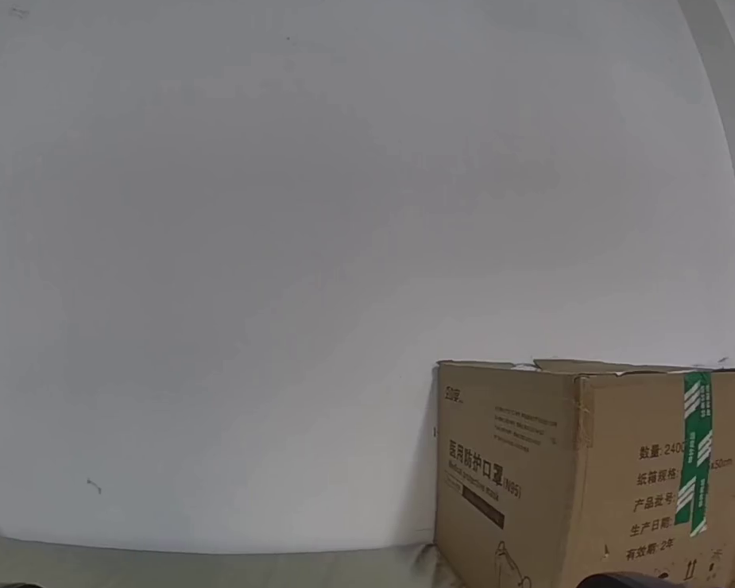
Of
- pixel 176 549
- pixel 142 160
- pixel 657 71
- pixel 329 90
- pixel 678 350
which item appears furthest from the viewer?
pixel 657 71

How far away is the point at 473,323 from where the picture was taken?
121.3cm

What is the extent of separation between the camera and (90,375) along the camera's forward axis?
1014 millimetres

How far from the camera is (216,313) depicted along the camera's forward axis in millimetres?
1096

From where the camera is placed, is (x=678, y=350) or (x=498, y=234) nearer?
(x=498, y=234)

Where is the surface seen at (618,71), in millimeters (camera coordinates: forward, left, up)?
(1446, -956, 864)

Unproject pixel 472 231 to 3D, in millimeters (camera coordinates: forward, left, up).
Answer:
(1245, -293, 177)

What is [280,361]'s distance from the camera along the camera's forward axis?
1.109 metres

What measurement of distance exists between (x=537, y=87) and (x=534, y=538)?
1.333 meters

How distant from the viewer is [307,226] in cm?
116.7

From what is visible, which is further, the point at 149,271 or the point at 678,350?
the point at 678,350

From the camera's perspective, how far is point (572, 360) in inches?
48.82

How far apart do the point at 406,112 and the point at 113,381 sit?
1.097 metres

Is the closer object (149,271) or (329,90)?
(149,271)

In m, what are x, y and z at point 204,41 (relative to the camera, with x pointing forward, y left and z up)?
(1.191, 0.466, 0.782)

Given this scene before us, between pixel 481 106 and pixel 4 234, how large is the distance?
4.788 ft

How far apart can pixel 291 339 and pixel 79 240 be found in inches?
25.32

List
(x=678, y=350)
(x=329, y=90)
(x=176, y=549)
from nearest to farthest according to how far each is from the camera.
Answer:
1. (x=176, y=549)
2. (x=329, y=90)
3. (x=678, y=350)

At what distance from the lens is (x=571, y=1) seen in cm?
146.2

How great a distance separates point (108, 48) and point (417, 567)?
1.718 meters

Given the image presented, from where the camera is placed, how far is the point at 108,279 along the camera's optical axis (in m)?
1.056

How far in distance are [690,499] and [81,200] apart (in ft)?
5.049

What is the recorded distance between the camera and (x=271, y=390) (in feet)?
3.591
